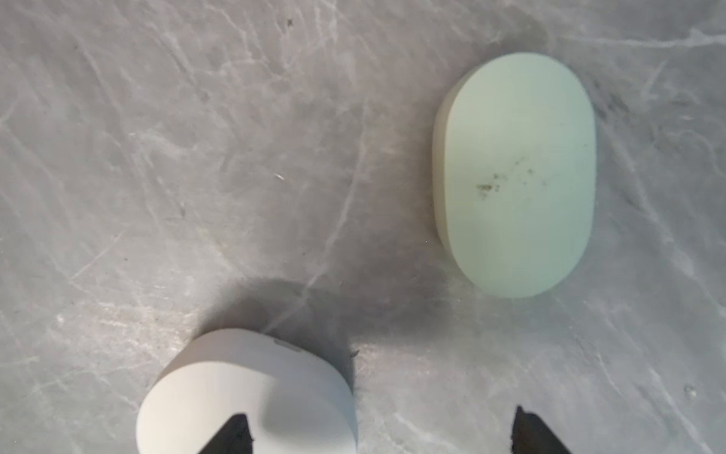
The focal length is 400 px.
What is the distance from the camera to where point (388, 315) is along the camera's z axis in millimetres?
133

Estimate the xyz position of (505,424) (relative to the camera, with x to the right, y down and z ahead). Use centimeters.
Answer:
(5.1, 6.5, 14.2)

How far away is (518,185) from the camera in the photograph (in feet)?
0.326

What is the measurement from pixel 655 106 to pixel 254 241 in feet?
0.439

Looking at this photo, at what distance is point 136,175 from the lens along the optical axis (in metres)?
0.121

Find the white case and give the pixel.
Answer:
(257, 435)

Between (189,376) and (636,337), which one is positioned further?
(636,337)

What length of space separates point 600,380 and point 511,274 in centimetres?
6.9

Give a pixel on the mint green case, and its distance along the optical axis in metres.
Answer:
(517, 180), 0.099 metres

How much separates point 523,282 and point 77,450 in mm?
147

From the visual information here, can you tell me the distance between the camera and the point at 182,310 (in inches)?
5.11

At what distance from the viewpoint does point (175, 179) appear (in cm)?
12.2

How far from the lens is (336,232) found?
0.416 ft

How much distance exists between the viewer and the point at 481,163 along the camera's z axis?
99 mm

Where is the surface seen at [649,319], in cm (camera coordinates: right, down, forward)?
(10.0, 3.0, 13.7)

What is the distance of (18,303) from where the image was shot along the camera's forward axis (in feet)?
0.418

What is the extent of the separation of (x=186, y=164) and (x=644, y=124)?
0.471 feet

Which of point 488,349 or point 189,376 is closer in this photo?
point 189,376
